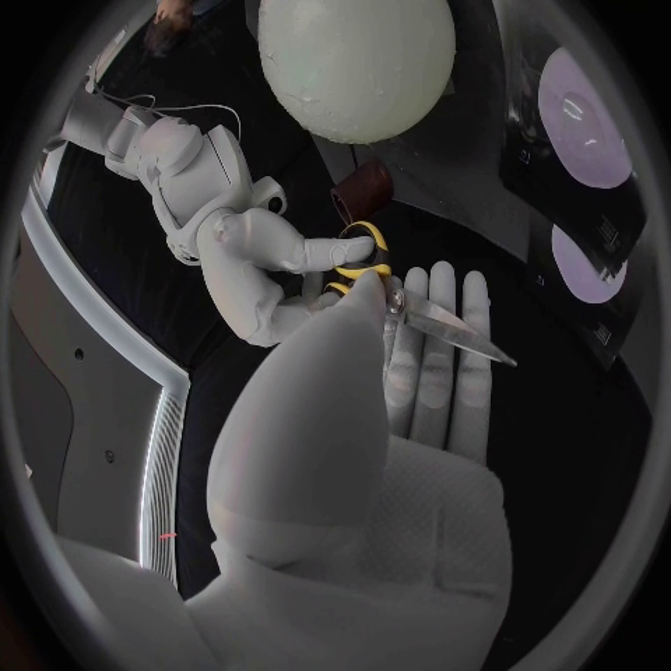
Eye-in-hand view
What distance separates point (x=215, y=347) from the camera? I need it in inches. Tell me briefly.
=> 49 in, roughly.
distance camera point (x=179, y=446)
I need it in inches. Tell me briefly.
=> Approximately 39 in.
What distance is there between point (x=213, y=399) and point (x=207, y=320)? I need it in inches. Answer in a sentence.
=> They're about 20 in apart.
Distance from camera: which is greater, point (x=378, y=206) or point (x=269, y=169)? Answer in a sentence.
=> It's point (x=269, y=169).
